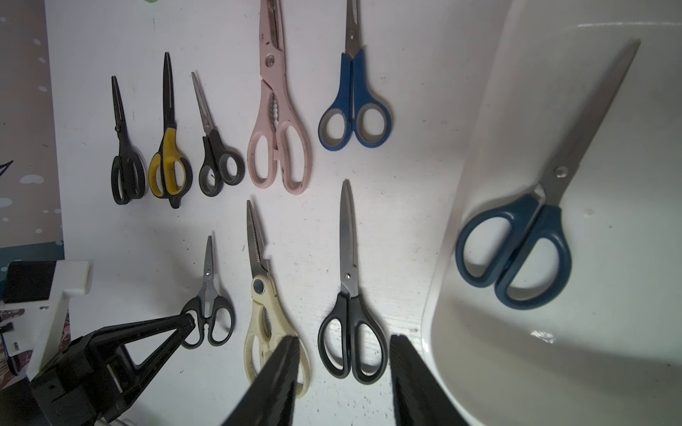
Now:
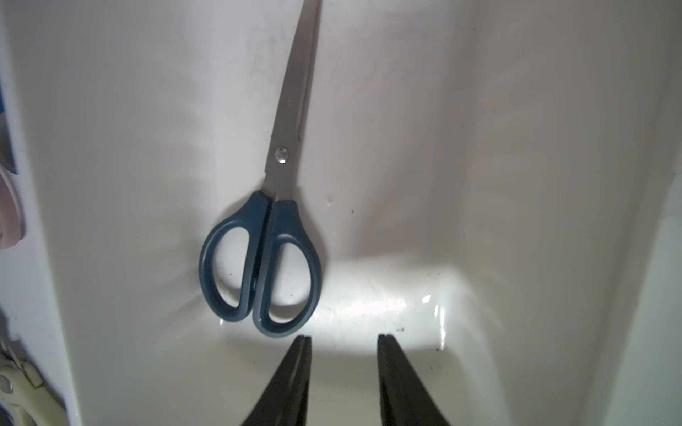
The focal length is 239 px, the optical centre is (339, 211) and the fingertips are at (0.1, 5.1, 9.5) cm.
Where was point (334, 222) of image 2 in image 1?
[588, 231]
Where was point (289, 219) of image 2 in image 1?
[553, 220]
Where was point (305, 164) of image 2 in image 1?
[574, 181]
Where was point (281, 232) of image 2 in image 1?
[544, 229]
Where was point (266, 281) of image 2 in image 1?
[519, 263]
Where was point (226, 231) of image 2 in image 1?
[486, 218]
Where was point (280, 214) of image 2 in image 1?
[547, 215]
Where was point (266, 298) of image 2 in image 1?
[510, 277]
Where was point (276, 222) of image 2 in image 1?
[543, 220]
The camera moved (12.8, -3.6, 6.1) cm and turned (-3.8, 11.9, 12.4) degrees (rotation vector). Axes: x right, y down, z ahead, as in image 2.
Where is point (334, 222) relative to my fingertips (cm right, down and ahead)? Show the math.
Match in image 1: (588, 231)
Lens distortion: small
Without the rotation = (588, 231) rotated by (3.8, -11.9, -12.4) degrees = (500, 173)
Shift in x = 500 - 334 = 166 px
Pixels from centre = 500 - 339 = 161 px
Depth = (focal length * move right - pixels from centre * move ahead) / shift = (239 * 12.8 - 161 * 6.1) / 166 = (3059.2 - 982.1) / 166 = 2077.1 / 166 = 12.5 cm
Right of the camera = (x - centre x) * depth / focal length = (334 - 339) * 12.5 / 239 = -0.3 cm
Down from the camera = (y - centre y) * depth / focal length = (222 - 211) * 12.5 / 239 = 0.6 cm
From the fingertips = (right, down, depth) - fingertips = (-0.3, 0.6, 12.5) - (0.1, 5.1, 9.5) = (-0.4, -4.5, 3.0) cm
Between the fingers? no
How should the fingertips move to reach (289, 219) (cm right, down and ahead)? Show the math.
Match in image 1: (553, 220)
Lens distortion: small
Without the rotation = (553, 220) rotated by (3.8, -11.9, -12.4) degrees = (474, 169)
Shift in x = 474 - 289 = 185 px
Pixels from centre = 474 - 339 = 135 px
Depth = (focal length * move right - pixels from centre * move ahead) / shift = (239 * 12.8 - 135 * 6.1) / 185 = (3059.2 - 823.5) / 185 = 2235.7 / 185 = 12.1 cm
Right of the camera = (x - centre x) * depth / focal length = (289 - 339) * 12.1 / 239 = -2.5 cm
Down from the camera = (y - centre y) * depth / focal length = (219 - 211) * 12.1 / 239 = 0.4 cm
From the fingertips = (right, down, depth) - fingertips = (-2.5, 0.4, 12.1) - (0.1, 5.1, 9.5) = (-2.6, -4.7, 2.6) cm
Between the fingers? no
